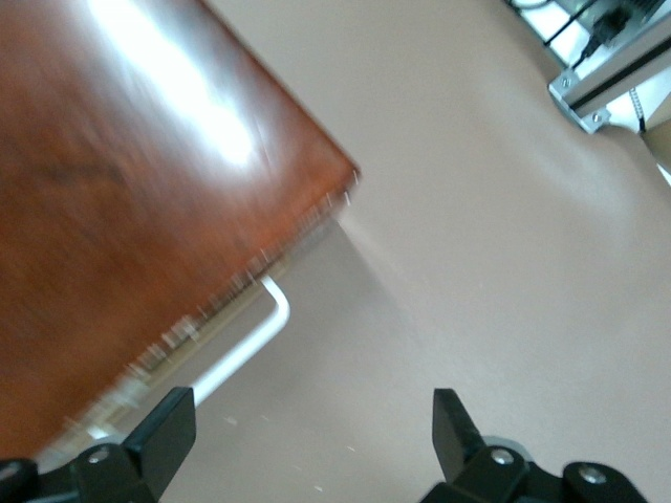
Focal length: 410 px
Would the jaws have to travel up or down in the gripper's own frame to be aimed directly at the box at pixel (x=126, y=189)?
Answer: In gripper coordinates, pointing straight at the box at pixel (x=126, y=189) requires the gripper to move up.
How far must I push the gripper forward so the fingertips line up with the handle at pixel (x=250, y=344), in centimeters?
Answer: 27.9 cm along the approach axis.
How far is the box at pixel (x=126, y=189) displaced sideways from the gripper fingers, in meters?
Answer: Maybe 0.118 m to the left.
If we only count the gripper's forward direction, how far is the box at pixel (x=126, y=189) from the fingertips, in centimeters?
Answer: Estimated 8.8 cm.
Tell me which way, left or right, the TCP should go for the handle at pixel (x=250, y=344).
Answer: Going by the photo, left.
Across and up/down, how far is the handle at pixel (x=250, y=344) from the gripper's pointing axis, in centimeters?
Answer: Move 8.8 cm to the left and 6.0 cm down.
